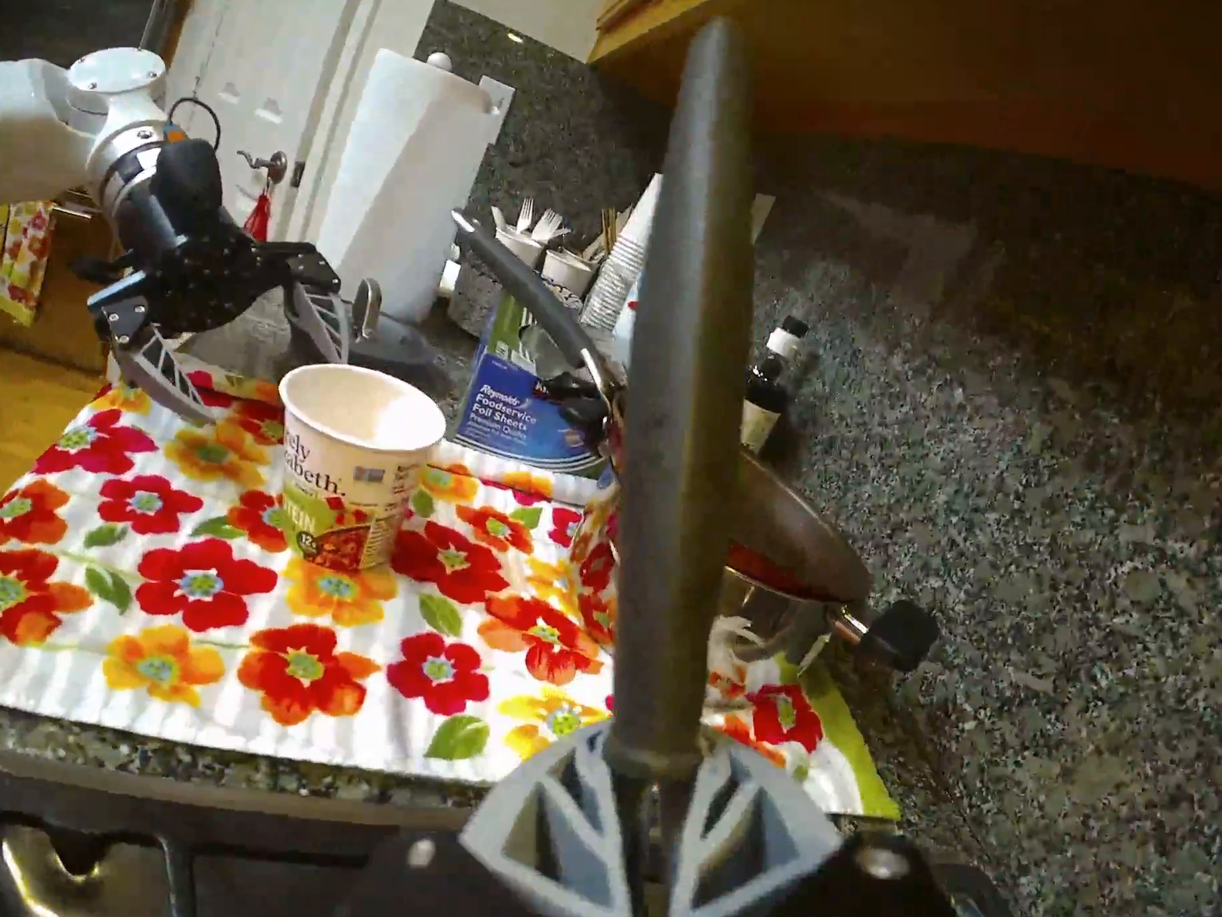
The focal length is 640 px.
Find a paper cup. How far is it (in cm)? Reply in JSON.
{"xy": [338, 517], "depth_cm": 34.3}
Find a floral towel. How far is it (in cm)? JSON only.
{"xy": [132, 590], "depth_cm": 28.3}
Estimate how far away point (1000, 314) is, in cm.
52.3
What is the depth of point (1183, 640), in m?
0.339
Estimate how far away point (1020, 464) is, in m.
0.475
